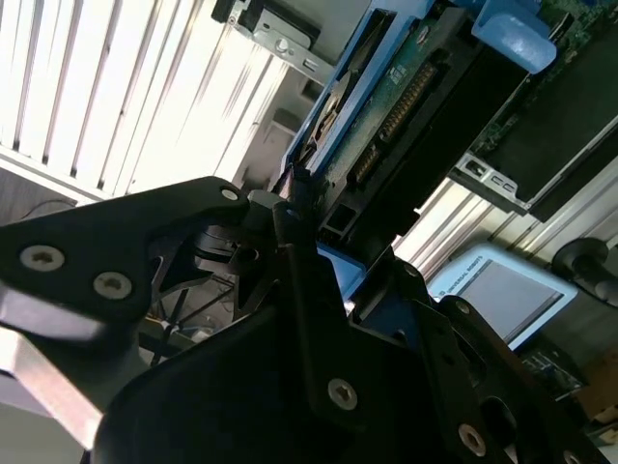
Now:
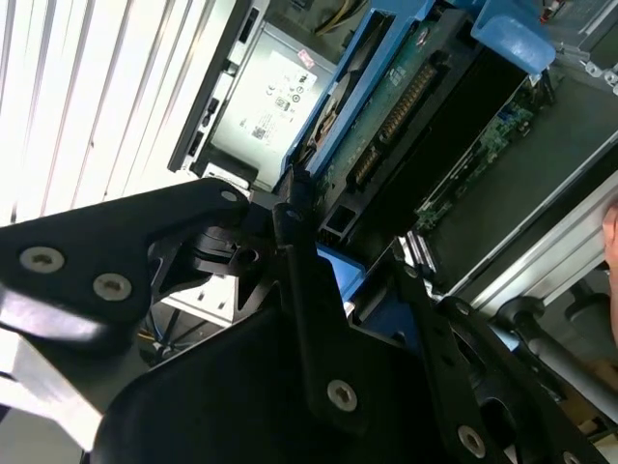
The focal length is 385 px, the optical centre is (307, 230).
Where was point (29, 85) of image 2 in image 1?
out of view
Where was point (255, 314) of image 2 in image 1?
on the gripper
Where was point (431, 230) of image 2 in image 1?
[492, 151]
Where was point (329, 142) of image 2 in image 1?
moved
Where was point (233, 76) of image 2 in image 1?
out of view
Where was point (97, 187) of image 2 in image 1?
[112, 103]
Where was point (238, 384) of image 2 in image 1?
on the gripper
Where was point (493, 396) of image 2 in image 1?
on the gripper
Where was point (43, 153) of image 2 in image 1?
[52, 59]
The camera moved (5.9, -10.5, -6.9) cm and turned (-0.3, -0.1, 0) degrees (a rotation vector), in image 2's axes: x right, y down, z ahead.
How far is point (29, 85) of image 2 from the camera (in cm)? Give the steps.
Same point in image 1: out of view, so can't triangulate
Estimated depth ≈ 49.0 cm
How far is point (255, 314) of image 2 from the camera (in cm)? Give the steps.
Same point in image 1: it moves with the camera, so can't triangulate
Estimated depth ≈ 8.2 cm
